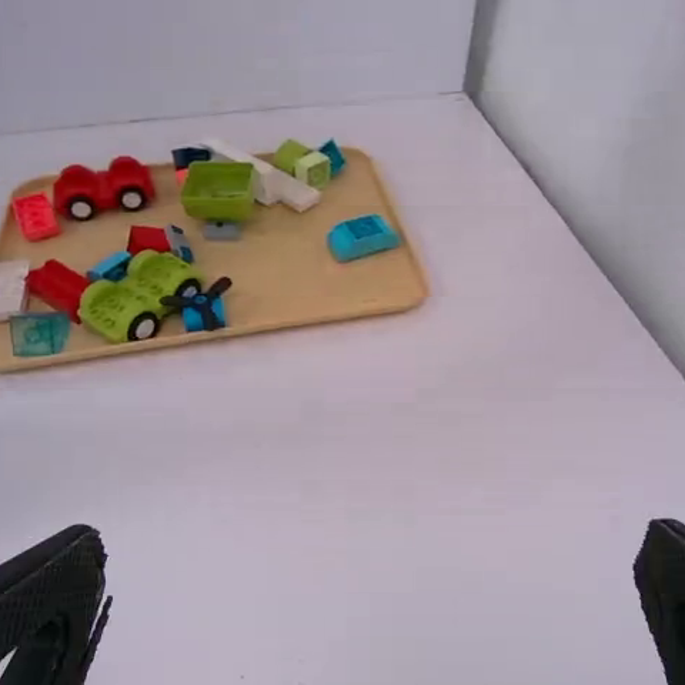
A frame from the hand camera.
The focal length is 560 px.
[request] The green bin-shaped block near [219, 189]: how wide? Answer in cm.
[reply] approximately 7.0 cm
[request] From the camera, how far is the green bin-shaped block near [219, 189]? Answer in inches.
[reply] approximately 21.6 in
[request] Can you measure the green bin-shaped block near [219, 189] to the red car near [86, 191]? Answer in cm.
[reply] approximately 12.9 cm
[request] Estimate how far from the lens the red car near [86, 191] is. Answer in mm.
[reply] approximately 542 mm
